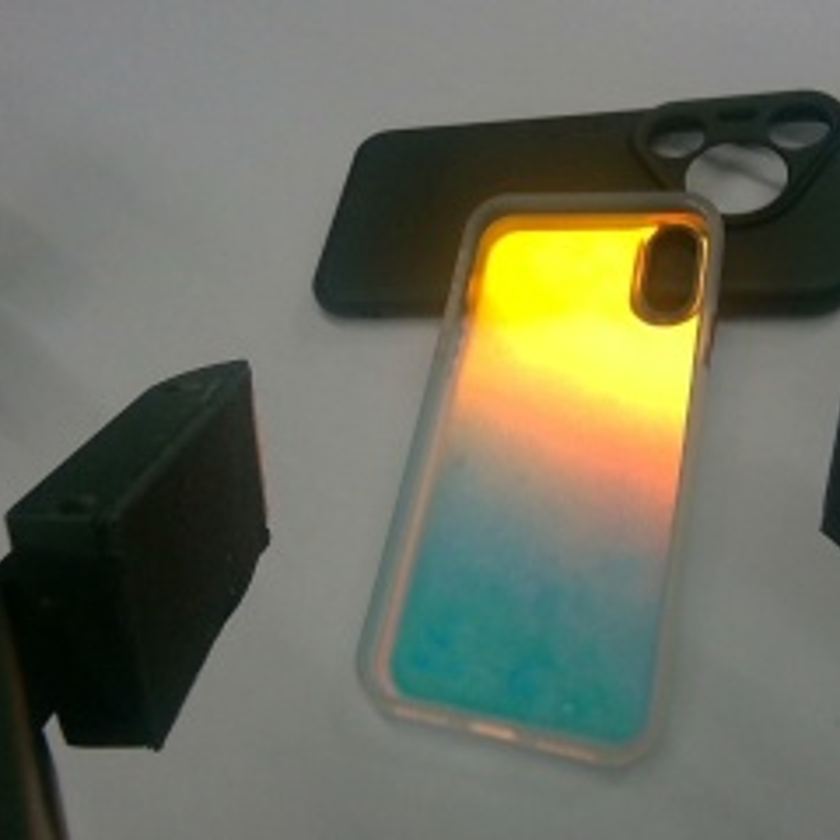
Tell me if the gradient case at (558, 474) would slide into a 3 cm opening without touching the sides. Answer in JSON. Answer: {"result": false}
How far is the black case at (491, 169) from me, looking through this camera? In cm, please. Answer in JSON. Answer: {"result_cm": 25.1}
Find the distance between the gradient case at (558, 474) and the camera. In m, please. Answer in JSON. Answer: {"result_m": 0.204}
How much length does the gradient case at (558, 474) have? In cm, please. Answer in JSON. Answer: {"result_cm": 15.2}
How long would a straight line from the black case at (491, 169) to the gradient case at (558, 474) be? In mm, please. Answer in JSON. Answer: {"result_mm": 109}
